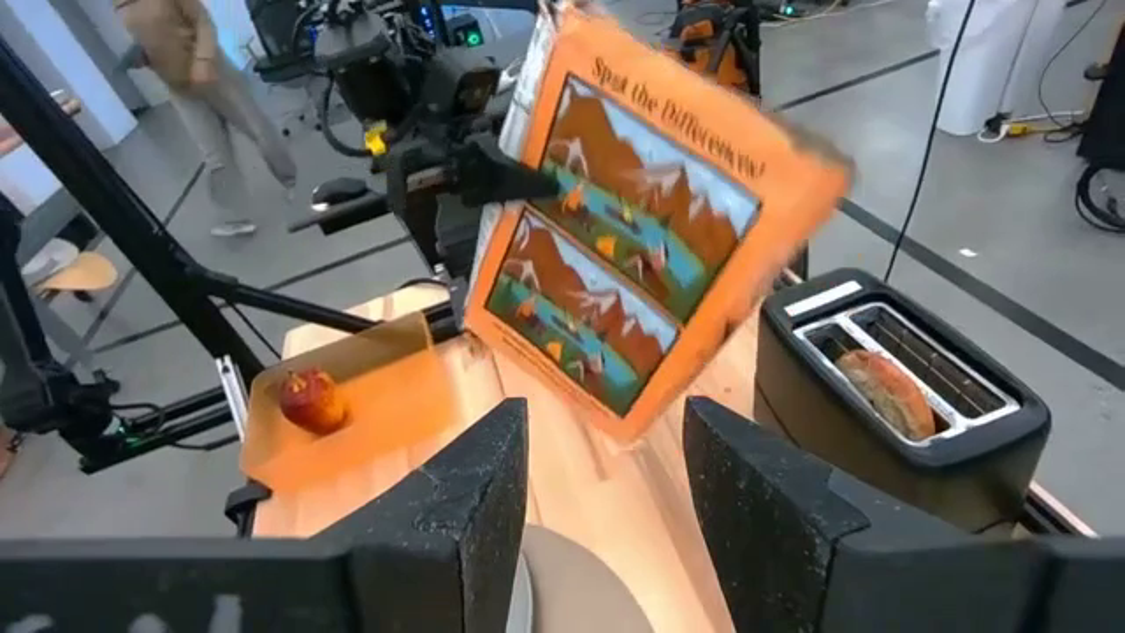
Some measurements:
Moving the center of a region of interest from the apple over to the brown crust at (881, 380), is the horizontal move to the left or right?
right
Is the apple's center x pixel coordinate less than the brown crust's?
yes
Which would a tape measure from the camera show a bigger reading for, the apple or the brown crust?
the apple
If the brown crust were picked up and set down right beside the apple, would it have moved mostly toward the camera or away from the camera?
away from the camera
